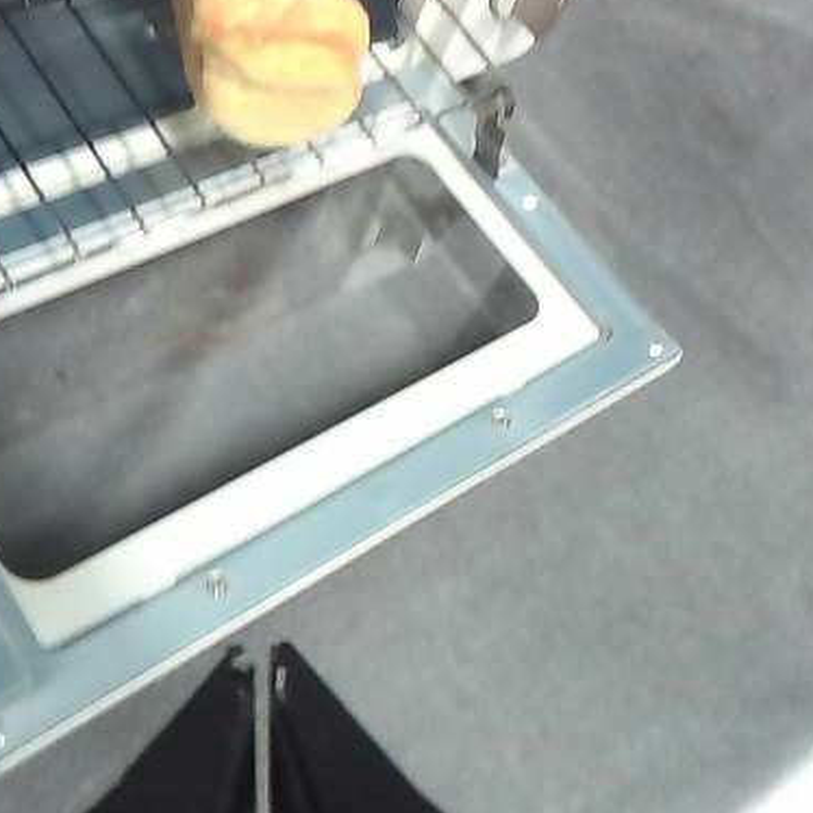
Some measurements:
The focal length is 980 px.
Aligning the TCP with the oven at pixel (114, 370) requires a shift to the left.
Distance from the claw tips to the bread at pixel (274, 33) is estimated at 23.3 cm.
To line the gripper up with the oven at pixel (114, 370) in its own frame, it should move 5.7 cm left and 3.5 cm down.
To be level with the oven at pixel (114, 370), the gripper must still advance 24.5 cm.
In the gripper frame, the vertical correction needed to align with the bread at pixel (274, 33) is 8.2 cm up.
